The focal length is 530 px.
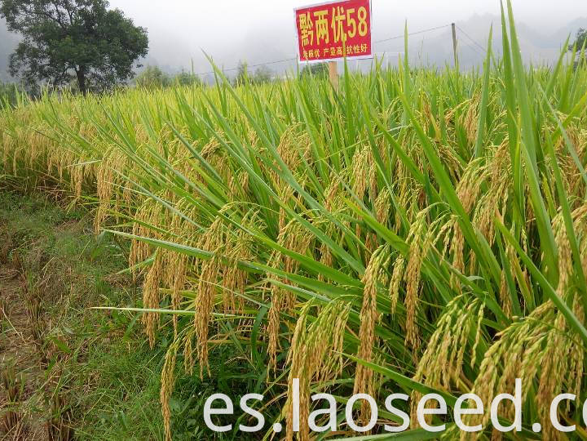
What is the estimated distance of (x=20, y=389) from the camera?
2.70 m

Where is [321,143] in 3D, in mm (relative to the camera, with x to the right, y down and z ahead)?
(109, -299, 2043)

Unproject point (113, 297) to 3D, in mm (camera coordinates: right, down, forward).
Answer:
(-1182, 507, 3463)

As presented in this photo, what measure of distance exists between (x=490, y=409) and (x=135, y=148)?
123 inches

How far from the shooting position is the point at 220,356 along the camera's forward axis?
7.94 feet

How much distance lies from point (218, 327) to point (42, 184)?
446 centimetres

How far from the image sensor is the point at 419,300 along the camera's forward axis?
4.63 feet

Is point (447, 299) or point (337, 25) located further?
point (337, 25)

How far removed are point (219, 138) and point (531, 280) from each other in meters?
1.19

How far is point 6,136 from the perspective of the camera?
19.9 ft

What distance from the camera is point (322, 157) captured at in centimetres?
203

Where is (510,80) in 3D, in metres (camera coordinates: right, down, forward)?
(0.50, -0.32, 1.21)

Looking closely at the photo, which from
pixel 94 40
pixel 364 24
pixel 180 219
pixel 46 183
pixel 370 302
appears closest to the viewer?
pixel 370 302

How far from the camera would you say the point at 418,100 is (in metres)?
2.17

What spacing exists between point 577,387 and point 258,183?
1.38 meters

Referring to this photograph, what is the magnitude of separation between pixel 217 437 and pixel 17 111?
6.35m

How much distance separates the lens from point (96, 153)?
4142mm

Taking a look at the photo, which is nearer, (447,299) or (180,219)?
(447,299)

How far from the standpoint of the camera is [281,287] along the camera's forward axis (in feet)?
4.91

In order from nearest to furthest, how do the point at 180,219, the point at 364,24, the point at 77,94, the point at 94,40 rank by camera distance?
the point at 180,219 → the point at 364,24 → the point at 77,94 → the point at 94,40

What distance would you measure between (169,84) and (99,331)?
6151mm

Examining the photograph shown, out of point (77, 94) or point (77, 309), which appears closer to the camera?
point (77, 309)

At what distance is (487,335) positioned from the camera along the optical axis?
1387mm
